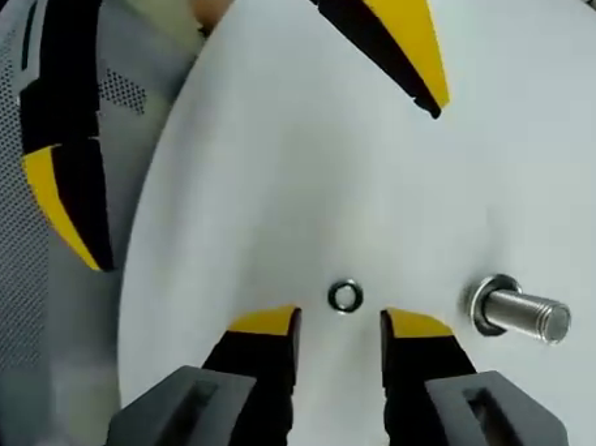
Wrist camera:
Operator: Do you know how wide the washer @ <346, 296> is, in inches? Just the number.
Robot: 0.8
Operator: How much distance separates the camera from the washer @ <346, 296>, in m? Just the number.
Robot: 0.143
